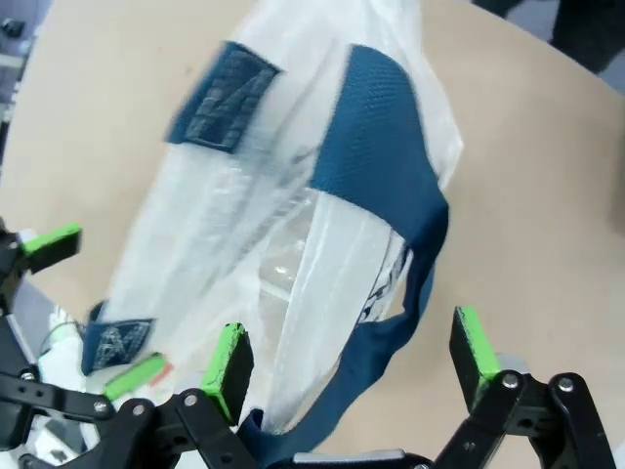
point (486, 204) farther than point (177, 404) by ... 25.0 centimetres
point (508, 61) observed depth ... 31.3 centimetres
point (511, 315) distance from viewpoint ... 35.2 centimetres
